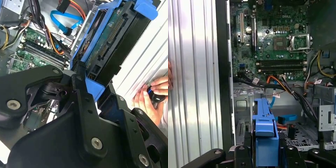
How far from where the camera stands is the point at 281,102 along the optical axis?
467 mm

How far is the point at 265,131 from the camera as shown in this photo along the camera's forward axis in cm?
12.4

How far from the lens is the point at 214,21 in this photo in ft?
1.453

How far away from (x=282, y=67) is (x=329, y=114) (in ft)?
0.628

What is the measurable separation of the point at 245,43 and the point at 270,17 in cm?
11.3

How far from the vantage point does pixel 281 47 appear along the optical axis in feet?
1.423

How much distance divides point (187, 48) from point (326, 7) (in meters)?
0.410

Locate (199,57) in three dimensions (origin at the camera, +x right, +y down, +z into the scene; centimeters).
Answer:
(-16.7, -8.4, 44.7)

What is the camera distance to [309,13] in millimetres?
426

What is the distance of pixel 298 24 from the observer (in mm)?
429

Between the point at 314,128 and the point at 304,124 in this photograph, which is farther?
the point at 304,124

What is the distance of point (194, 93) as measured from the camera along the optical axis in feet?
1.491

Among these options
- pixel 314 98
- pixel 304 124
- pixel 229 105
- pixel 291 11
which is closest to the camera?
pixel 229 105

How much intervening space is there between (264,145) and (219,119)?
1.196 feet

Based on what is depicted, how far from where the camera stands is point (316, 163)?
0.337 ft

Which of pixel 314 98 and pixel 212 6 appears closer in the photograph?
pixel 314 98

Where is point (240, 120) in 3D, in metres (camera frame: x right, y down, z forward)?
(-0.036, 0.120, 0.459)

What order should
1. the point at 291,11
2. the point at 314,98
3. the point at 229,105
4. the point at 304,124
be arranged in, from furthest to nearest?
the point at 304,124 > the point at 291,11 > the point at 314,98 > the point at 229,105

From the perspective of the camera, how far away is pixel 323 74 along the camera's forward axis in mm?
416

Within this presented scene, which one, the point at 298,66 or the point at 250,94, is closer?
the point at 250,94

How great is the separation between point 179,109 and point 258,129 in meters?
0.414

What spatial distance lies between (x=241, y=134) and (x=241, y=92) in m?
0.128

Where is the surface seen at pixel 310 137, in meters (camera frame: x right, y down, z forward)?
(0.153, 0.139, 0.358)
